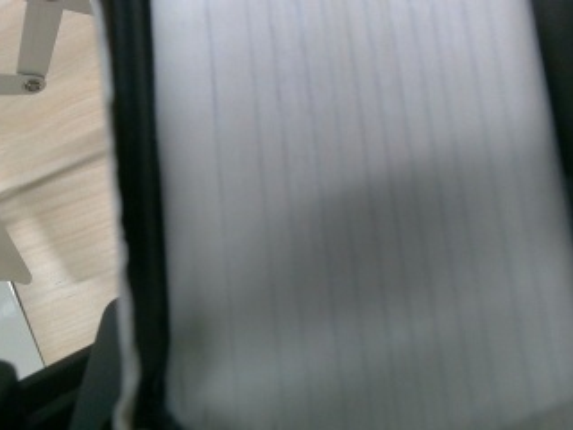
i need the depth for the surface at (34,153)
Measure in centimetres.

24.6 centimetres.

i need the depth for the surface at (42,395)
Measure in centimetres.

6.4 centimetres.

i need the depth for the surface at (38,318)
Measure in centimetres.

23.2 centimetres.

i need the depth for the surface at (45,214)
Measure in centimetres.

24.1 centimetres.

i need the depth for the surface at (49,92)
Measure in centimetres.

25.2 centimetres.

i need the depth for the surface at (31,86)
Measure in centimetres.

19.5 centimetres.

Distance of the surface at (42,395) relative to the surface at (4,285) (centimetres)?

21.7 centimetres.

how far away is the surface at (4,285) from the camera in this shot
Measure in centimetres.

23.3 centimetres.

